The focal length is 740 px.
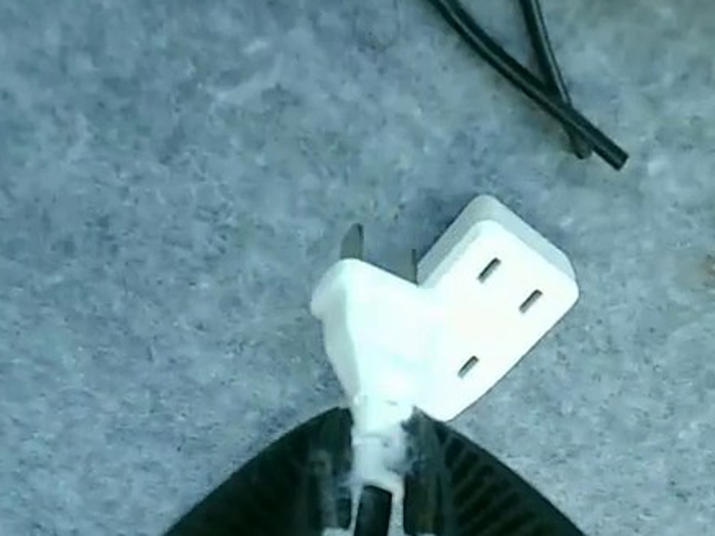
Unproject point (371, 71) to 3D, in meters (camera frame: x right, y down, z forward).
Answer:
(0.003, -0.042, 0.159)

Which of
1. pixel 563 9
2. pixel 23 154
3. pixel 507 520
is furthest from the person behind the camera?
pixel 23 154

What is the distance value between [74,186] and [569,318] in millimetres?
121

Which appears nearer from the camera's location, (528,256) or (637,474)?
(528,256)

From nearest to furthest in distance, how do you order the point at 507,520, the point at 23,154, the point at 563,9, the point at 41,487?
1. the point at 507,520
2. the point at 563,9
3. the point at 23,154
4. the point at 41,487

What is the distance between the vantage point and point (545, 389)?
18.7 cm

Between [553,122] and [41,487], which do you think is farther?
[41,487]

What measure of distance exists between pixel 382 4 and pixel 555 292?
6.9cm

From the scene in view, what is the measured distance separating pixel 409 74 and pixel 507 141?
1.01 inches

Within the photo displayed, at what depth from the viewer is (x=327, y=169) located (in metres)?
0.170

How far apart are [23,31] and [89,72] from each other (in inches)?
0.58

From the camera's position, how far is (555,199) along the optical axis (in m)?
0.166

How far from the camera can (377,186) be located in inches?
6.68

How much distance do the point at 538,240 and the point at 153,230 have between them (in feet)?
0.295

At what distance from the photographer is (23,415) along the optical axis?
0.209 m

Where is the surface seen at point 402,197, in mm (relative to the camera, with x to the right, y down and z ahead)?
(10, -16, 170)

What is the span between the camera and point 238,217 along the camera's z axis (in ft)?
0.581

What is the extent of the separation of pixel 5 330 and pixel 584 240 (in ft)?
0.480

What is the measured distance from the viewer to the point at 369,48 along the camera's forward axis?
0.157 m

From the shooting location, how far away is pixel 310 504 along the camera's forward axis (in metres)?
0.111

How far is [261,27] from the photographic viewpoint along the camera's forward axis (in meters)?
0.158

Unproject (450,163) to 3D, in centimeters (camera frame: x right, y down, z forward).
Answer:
(2.1, -2.4, 16.5)

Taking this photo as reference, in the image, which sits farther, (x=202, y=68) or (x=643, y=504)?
(x=643, y=504)
